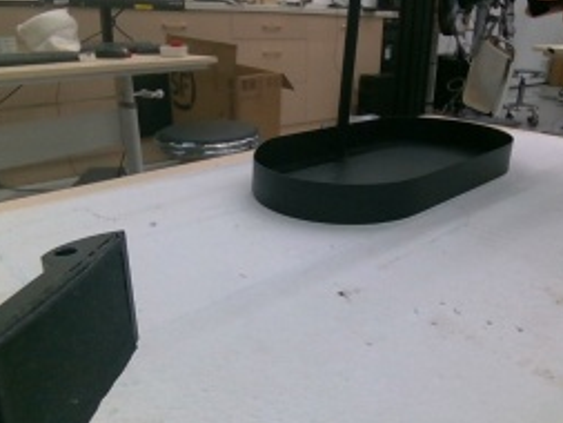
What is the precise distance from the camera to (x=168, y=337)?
8.63 inches

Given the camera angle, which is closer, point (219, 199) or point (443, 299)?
point (443, 299)

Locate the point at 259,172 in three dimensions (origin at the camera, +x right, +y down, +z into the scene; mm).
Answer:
(-16, -29, 364)

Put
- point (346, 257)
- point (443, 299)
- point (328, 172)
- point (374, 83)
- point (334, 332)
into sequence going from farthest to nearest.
point (374, 83)
point (328, 172)
point (346, 257)
point (443, 299)
point (334, 332)

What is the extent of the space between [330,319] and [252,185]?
180mm

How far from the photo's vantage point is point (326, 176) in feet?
1.434

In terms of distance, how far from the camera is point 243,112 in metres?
2.228

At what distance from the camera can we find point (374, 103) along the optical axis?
2.936 meters

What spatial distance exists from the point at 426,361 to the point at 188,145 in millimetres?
1227

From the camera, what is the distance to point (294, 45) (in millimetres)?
2921

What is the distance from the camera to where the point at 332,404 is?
0.179m

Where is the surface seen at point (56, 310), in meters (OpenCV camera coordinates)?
(-0.030, 0.013, 0.067)

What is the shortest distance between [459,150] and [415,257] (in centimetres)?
28.1

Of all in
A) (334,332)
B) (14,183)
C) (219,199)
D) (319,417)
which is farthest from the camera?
(14,183)

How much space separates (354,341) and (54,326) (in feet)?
0.548

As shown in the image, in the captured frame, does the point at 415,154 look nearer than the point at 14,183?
Yes

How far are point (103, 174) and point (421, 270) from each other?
7.004ft

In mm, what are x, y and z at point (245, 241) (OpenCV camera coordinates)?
(-22, 20, 315)

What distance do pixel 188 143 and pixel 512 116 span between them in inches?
122.51

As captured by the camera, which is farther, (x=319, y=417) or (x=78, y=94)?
(x=78, y=94)

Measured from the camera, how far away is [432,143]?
55.5cm

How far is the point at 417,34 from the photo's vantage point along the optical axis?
8.227 feet

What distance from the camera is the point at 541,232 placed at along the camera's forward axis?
0.326 m
